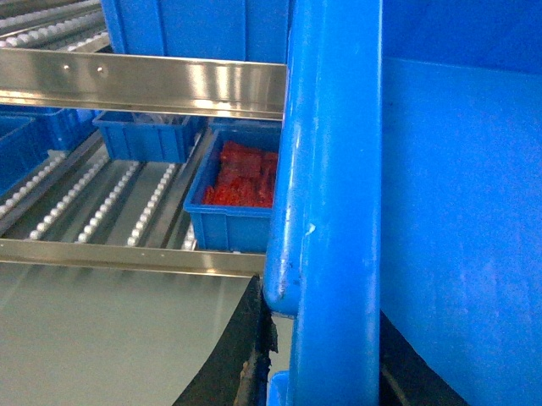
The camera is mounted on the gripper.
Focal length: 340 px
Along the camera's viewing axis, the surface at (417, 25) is 9.9 inches out.
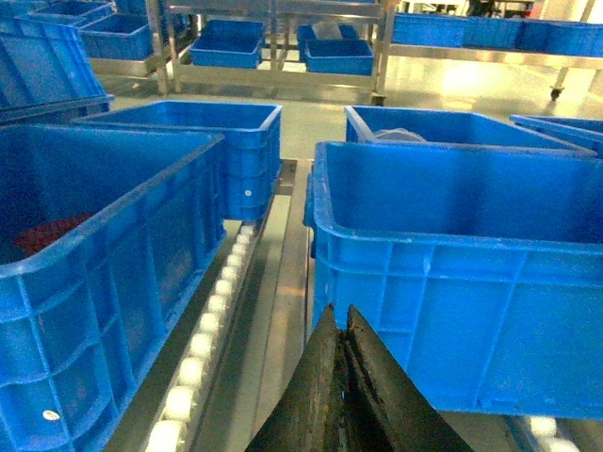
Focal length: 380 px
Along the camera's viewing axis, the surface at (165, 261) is 15.2 inches out.
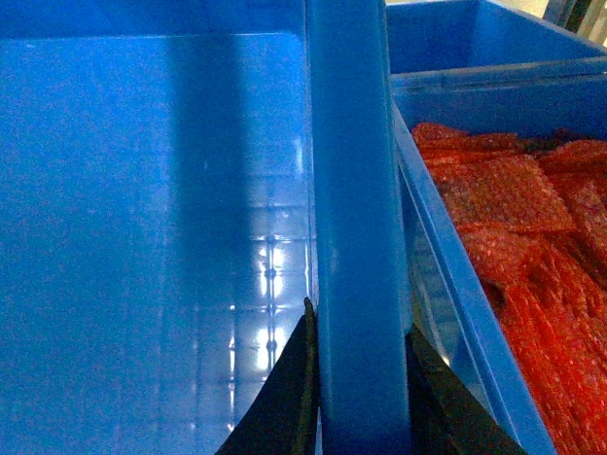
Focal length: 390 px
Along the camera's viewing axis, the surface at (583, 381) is 9.9 inches out.
